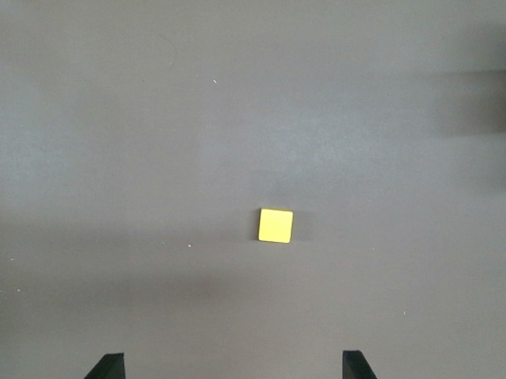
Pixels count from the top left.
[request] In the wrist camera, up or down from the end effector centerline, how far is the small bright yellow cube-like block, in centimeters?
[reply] Up by 1.5 centimeters
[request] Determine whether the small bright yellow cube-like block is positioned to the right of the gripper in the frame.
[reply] Yes
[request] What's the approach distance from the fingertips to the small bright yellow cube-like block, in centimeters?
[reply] About 41.6 centimeters
